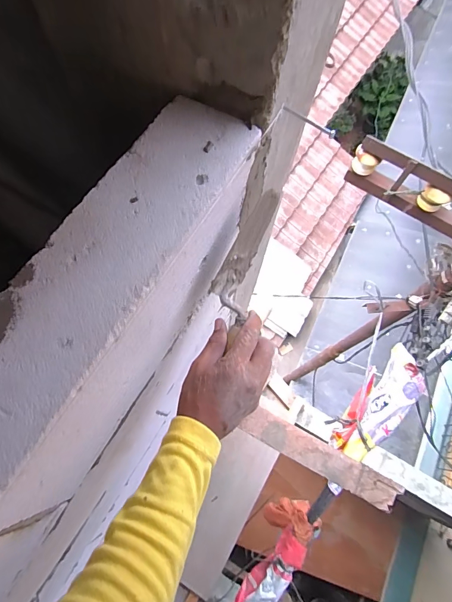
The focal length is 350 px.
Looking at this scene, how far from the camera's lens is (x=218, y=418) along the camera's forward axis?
14.99 inches

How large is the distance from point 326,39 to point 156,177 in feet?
0.819

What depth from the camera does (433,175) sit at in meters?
1.319

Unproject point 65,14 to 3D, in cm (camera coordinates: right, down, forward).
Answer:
(-16.6, -29.6, 36.7)

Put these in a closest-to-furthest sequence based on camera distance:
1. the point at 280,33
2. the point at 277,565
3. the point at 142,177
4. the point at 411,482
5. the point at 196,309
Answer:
the point at 280,33
the point at 142,177
the point at 196,309
the point at 277,565
the point at 411,482

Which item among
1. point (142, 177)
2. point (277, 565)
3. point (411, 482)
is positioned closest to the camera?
point (142, 177)

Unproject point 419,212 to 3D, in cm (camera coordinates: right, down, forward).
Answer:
(79.7, -36.3, 146.5)

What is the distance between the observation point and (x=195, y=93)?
366 millimetres

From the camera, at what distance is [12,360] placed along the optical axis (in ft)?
0.866

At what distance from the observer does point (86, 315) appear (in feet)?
0.915

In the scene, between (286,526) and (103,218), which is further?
(286,526)

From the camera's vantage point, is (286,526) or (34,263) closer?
(34,263)

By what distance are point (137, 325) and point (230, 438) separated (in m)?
2.183

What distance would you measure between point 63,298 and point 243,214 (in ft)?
0.837

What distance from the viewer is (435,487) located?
87.13 inches

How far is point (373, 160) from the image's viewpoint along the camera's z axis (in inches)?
55.00

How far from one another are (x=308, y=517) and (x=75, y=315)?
1608 mm

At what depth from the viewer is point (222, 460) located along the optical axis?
2220 millimetres

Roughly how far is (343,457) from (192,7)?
1.153 m

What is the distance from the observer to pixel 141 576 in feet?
0.920

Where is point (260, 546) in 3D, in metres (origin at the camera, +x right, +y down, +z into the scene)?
(0.207, 1.488, 2.117)

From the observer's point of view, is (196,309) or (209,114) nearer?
(209,114)

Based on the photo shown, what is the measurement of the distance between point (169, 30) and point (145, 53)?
0.150 feet
